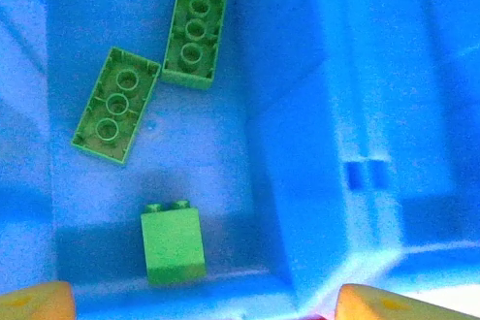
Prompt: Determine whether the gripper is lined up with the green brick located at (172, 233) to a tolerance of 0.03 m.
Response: nope

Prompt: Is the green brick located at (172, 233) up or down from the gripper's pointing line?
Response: down

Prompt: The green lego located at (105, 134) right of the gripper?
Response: nope

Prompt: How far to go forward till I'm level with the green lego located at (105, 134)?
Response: roughly 0.142 m

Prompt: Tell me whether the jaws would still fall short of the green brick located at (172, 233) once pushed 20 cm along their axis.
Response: nope

